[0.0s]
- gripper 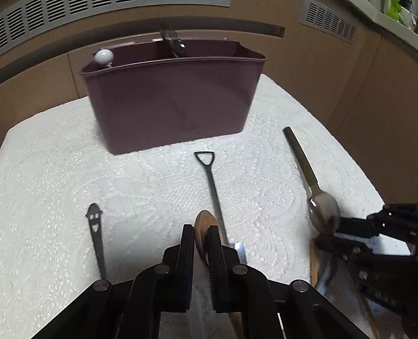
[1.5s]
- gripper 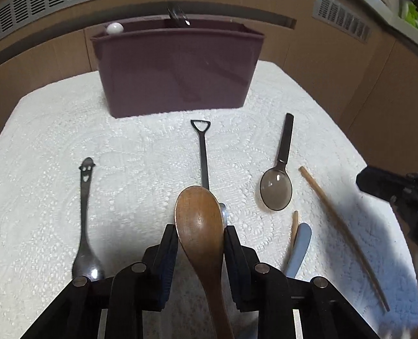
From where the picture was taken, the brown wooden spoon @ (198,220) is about 0.111 m away.
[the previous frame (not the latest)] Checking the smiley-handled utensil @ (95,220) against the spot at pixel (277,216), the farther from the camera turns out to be the spot at pixel (277,216).
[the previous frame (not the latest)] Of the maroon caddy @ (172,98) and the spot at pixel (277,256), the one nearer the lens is the spot at pixel (277,256).
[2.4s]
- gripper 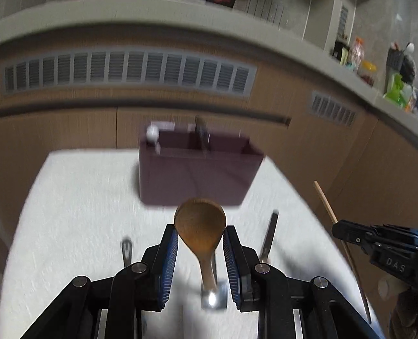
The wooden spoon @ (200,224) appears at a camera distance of 0.123 m.
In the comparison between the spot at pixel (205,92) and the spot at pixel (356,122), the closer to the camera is the spot at pixel (205,92).
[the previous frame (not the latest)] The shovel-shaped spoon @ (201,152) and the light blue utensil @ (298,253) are 0.131 m apart.
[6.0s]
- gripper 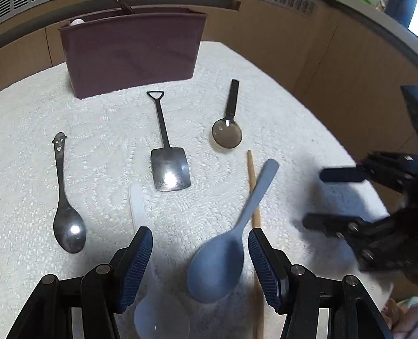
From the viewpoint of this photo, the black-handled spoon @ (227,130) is 0.203 m away.
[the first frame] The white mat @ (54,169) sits 0.185 m from the camera.
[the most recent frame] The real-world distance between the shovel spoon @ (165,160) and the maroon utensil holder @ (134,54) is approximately 0.148 m.
